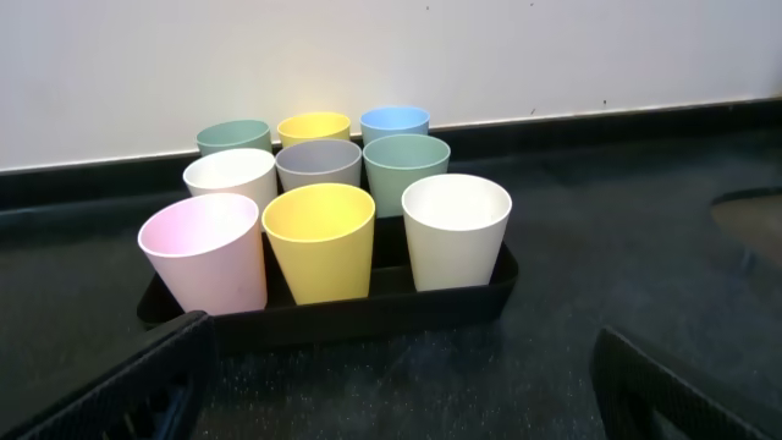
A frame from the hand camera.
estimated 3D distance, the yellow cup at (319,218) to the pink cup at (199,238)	9 cm
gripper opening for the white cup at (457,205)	6 cm
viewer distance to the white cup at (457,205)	30 cm
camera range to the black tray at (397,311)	27 cm
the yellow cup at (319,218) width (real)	6 cm
